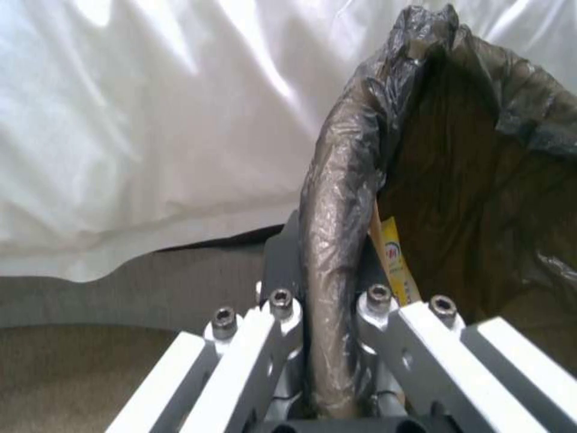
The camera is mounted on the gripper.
what depth is the dark liner located at [336, 240] at About 10.8 centimetres
Please report the distance between the lens and the point at [385, 114]. About 13.0 centimetres
The point at [55, 24] vs the point at [131, 116], which is nearer the lens? The point at [55, 24]
depth check: the point at [240, 117] beyond the point at [276, 341]? Yes
the depth at the point at [94, 47]? About 21.8 centimetres
